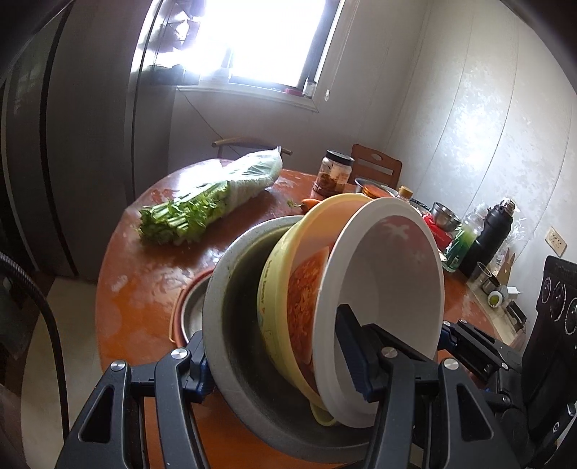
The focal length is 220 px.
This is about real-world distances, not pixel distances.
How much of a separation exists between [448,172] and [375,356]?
1.366m

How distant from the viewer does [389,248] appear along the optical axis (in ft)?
0.411

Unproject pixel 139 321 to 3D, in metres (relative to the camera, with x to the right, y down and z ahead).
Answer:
(-0.177, 0.083, 0.213)

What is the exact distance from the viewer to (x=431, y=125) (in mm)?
1023

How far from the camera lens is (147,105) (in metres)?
0.635

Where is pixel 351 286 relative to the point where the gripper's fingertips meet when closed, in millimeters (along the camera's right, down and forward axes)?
(41, -13, 3)

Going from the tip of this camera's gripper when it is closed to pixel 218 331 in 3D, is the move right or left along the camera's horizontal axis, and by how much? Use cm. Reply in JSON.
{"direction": "left", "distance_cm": 2.6}

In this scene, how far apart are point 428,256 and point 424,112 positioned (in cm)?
157.9

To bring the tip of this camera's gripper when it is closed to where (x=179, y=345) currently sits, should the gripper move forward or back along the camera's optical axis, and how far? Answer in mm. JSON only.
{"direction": "forward", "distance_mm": 51}

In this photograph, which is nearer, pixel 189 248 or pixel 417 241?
pixel 417 241

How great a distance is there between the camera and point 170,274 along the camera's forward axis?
0.284 metres

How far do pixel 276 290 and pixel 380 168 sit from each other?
157.4 cm

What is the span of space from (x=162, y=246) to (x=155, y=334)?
15.8 cm

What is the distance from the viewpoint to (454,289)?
463 millimetres

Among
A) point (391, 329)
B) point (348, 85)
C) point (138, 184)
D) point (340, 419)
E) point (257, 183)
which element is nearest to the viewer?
point (340, 419)

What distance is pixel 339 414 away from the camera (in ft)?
0.228

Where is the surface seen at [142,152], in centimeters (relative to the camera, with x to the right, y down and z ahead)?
(-63.3, -43.9, 74.8)

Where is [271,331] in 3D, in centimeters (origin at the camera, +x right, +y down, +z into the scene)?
(-0.6, 3.1, 8.3)

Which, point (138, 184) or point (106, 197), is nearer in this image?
point (106, 197)

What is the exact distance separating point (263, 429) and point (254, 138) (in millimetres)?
1457

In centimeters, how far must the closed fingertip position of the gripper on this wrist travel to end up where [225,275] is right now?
5.1

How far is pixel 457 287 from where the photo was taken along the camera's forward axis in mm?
477

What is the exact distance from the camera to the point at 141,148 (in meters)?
0.723

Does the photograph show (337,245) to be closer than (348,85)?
Yes

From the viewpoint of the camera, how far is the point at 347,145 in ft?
4.665

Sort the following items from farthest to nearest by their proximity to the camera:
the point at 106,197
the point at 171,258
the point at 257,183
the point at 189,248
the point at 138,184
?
the point at 138,184, the point at 106,197, the point at 257,183, the point at 189,248, the point at 171,258

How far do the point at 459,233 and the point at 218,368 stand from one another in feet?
2.190
